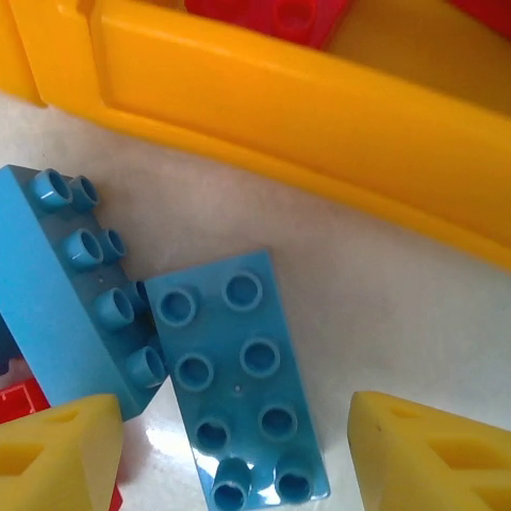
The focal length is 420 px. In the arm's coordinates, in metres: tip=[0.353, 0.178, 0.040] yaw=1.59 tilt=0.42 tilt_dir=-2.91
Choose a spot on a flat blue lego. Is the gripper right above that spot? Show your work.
Flat blue lego: pixel (237, 389)
Going straight down, the gripper lands at: (237, 397)
Gap right in the image ~ 0.000 m
Gap up in the image ~ 0.002 m
Image right, in the arm's axes = (cos(yaw), sin(yaw)) = (cos(1.59), sin(1.59)) = (-0.019, 1.000)
Image up, in the arm's axes = (-sin(yaw), cos(yaw)) = (-1.000, -0.019)
Move = gap right * image right + gap up * image up = 0.000 * (-0.019, 1.000) + 0.002 * (-1.000, -0.019) = (-0.002, 0.000) m
Target = tip + move = (0.353, 0.178) + (-0.002, 0.000) = (0.351, 0.178) m
Distance to move = sqrt((-0.002)**2 + 0.000**2) = 0.002 m
Lined up (within 0.02 m)? 0.002 < 0.02, so yes
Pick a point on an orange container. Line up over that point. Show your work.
Orange container: pixel (317, 117)
Going straight down, the gripper lands at: (237, 397)
Gap right in the image ~ 0.016 m
Gap up in the image ~ 0.061 m
Image right, in the arm's axes = (cos(yaw), sin(yaw)) = (cos(1.59), sin(1.59)) = (-0.019, 1.000)
Image up, in the arm's axes = (-sin(yaw), cos(yaw)) = (-1.000, -0.019)
Move = gap right * image right + gap up * image up = 0.016 * (-0.019, 1.000) + 0.061 * (-1.000, -0.019) = (-0.061, 0.015) m
Target = tip + move = (0.353, 0.178) + (-0.061, 0.015) = (0.292, 0.193) m
Distance to move = sqrt((-0.061)**2 + 0.015**2) = 0.063 m
Lined up to begin with (within 0.02 m)? 0.063 >= 0.02, so no
